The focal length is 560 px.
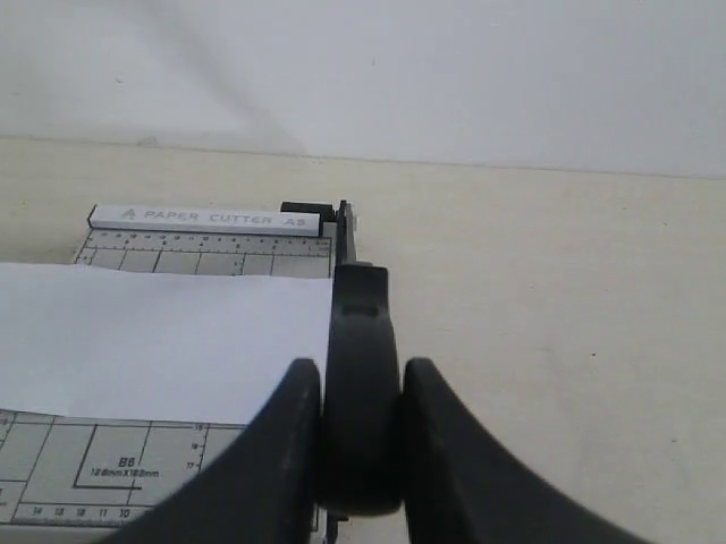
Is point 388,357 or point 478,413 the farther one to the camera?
point 478,413

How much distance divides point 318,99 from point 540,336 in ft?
0.935

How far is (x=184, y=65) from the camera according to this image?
1.645ft

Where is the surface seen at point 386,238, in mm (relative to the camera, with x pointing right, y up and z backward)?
(22, 8, -492)

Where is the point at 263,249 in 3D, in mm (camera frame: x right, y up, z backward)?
(-71, -1, -409)

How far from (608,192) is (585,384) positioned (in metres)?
0.247

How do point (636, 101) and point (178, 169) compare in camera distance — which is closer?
point (636, 101)

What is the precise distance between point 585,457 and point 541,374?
6.1cm

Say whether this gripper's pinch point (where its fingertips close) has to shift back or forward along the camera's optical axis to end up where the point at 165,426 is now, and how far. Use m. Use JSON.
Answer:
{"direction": "forward", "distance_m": 0.184}

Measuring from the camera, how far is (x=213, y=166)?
1.815 feet

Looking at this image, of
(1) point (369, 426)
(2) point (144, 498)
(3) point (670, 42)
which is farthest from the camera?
(3) point (670, 42)

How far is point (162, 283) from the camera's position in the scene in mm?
380

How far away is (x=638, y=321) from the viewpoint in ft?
1.413

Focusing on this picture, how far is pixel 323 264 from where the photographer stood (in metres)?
0.400

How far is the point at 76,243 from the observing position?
1.543 ft

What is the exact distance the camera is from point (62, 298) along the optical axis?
0.367m

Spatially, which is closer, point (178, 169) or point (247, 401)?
point (247, 401)

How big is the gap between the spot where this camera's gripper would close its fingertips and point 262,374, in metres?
0.221

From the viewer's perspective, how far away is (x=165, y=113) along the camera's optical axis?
0.539m

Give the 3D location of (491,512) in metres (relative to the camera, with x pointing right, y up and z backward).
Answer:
(0.015, -0.030, -0.064)

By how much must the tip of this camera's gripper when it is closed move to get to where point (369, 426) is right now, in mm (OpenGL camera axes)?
(2, 1, 25)

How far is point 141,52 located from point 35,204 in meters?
0.166

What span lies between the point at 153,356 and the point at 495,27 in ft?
1.181

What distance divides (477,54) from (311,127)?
0.546 feet

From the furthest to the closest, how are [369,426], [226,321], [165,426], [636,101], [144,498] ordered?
[636,101], [226,321], [165,426], [144,498], [369,426]

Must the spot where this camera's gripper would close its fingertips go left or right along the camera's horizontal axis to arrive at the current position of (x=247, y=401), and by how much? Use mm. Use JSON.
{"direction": "left", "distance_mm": 63}

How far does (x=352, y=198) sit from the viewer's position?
0.532 metres
